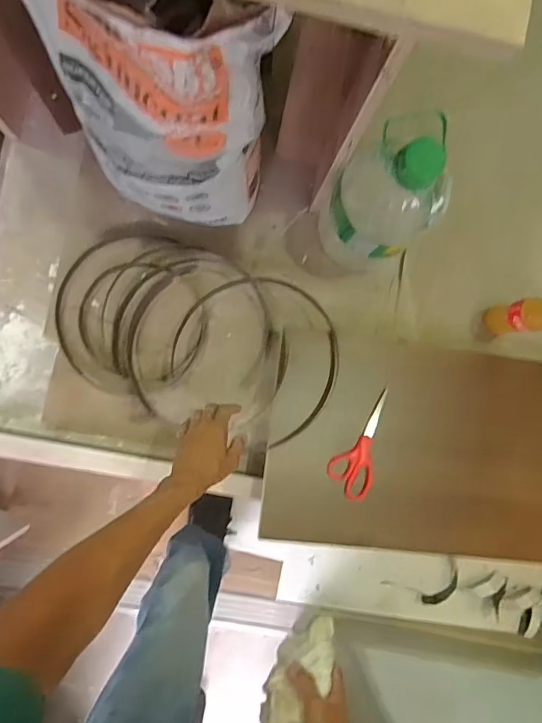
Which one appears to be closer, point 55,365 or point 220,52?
point 220,52

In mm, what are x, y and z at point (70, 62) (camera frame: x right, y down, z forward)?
(-204, -305, 487)

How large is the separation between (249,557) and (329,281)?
0.739m

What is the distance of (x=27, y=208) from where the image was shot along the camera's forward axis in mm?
798

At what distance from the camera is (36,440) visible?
776mm

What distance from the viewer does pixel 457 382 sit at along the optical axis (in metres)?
0.890

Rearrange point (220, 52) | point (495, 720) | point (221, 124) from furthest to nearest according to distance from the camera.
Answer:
point (495, 720) > point (221, 124) > point (220, 52)

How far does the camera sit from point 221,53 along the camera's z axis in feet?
1.312

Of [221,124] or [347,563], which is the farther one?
[347,563]

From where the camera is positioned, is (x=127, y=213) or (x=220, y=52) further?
(x=127, y=213)

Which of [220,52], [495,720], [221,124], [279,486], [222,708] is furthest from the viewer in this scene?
[222,708]

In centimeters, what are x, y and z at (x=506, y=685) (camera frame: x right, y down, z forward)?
(60.0, 82.7, 121.9)

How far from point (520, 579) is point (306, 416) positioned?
882 millimetres

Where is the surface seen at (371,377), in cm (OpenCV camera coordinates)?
(18.2, 2.9, 86.0)

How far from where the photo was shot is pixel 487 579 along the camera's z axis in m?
1.219

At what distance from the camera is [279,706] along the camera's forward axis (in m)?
0.558

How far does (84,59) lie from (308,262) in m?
0.459

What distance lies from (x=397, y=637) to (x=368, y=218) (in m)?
1.055

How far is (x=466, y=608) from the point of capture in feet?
3.974

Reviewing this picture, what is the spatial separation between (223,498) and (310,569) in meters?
0.302

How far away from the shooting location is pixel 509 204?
0.912 metres

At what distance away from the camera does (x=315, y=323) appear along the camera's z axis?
0.789 metres

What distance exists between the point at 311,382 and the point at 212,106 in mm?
446
